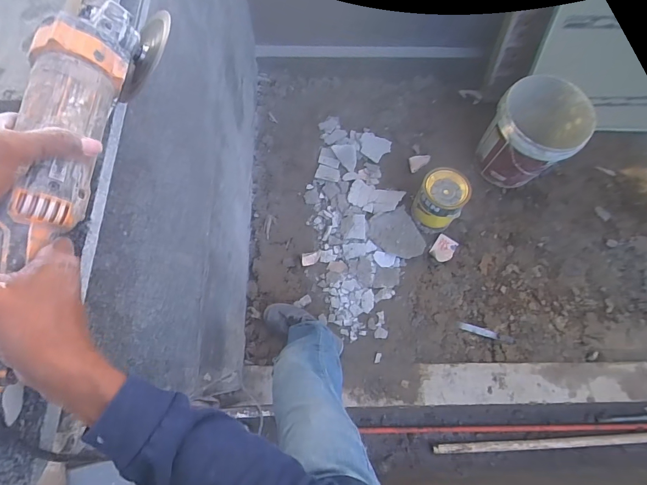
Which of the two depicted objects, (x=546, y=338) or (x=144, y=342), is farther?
(x=546, y=338)

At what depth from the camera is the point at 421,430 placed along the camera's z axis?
1.377 metres

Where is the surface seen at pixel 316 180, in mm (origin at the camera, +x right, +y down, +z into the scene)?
(-26, -234, 1415)

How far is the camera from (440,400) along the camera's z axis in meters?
1.194

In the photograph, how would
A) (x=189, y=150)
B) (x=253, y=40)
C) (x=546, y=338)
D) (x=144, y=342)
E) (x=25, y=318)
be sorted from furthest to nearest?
(x=253, y=40), (x=546, y=338), (x=189, y=150), (x=144, y=342), (x=25, y=318)

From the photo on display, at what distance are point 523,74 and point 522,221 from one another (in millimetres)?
511

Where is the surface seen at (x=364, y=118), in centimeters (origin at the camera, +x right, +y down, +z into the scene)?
(16.4, -49.8, 150.4)

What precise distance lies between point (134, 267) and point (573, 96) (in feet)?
4.335

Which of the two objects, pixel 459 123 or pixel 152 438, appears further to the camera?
pixel 459 123

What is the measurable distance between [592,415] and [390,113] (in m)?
1.299

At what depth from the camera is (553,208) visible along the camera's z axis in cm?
133.7

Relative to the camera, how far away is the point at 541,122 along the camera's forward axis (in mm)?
1269

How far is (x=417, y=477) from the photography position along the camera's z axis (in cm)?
128.8

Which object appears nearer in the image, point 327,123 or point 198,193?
point 198,193

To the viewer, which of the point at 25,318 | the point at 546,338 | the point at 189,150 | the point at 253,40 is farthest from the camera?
the point at 253,40

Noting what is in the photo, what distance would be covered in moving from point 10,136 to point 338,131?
1273 millimetres

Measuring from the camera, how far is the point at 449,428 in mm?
1383

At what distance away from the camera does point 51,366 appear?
26.2cm

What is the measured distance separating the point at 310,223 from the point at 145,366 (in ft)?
2.983

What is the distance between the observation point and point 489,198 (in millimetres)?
1379

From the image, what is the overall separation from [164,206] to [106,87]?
0.255 meters

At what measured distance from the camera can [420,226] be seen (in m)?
1.367

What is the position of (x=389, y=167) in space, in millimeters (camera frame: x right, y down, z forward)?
(251, -287, 1432)
